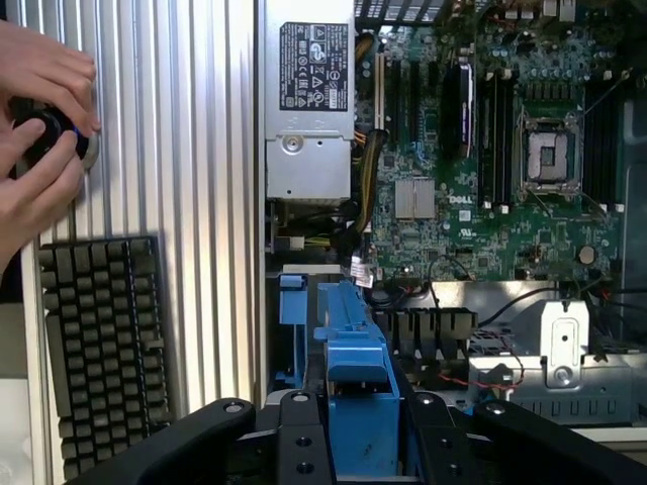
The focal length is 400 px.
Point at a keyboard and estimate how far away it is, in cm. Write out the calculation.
Position in the image: (100, 343)
Edge pixels: (51, 362), (162, 349)
Size in pixels = √((162 − 51)² + (362 − 349)²) = 112 px
Physical size ≈ 11.9 cm
Depth = focal length × physical size ÷ size in pixels = 400 × 11.9 ÷ 112 = 42.5 cm
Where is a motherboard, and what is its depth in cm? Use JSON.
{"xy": [504, 173], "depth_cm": 44.1}
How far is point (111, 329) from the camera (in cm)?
42.9
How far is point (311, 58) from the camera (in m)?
0.291
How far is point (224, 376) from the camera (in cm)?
47.9
